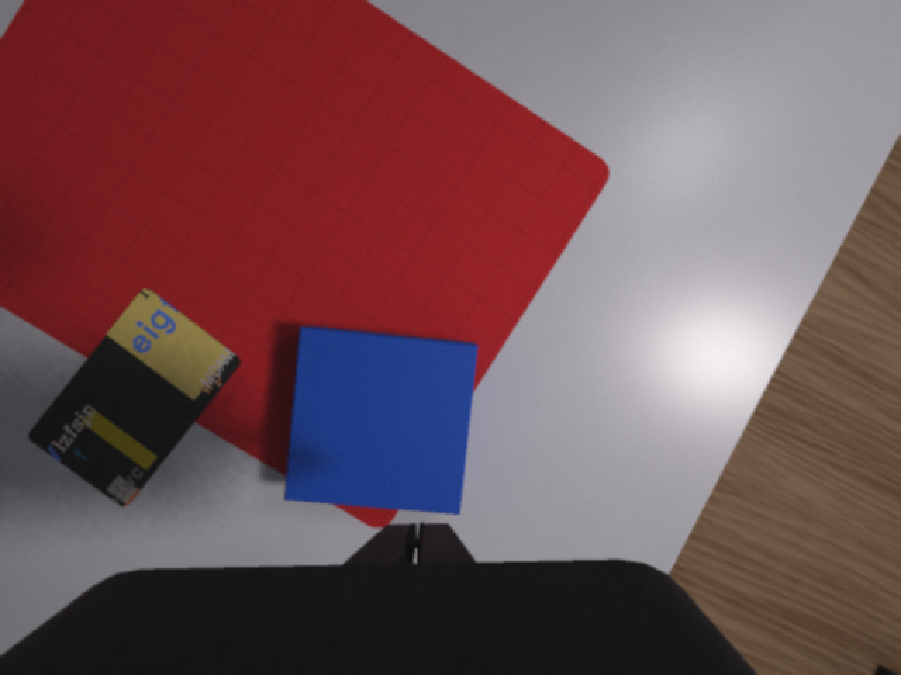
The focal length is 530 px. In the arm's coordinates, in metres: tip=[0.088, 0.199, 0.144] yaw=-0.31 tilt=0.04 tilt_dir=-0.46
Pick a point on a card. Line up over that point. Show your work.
Card: at (134, 398)
Where the gripper would land: (419, 468)
Offset right in the image ~ -0.128 m
Offset up in the image ~ 0.028 m
Image right, in the arm's axes = (cos(yaw), sin(yaw)) = (cos(-0.31), sin(-0.31)) = (0.952, -0.305)
Image up, in the arm's axes = (-sin(yaw), cos(yaw)) = (0.305, 0.952)
Move = offset right * image right + offset up * image up = -0.128 * (0.952, -0.305) + 0.028 * (0.305, 0.952) = (-0.113, 0.066) m
Goal = tip + move = (0.088, 0.199) + (-0.113, 0.066) = (-0.025, 0.265) m
Distance to move = sqrt((-0.113)**2 + 0.066**2) = 0.131 m
Lined up before the move (within 0.02 m)? 0.131 >= 0.02, so no
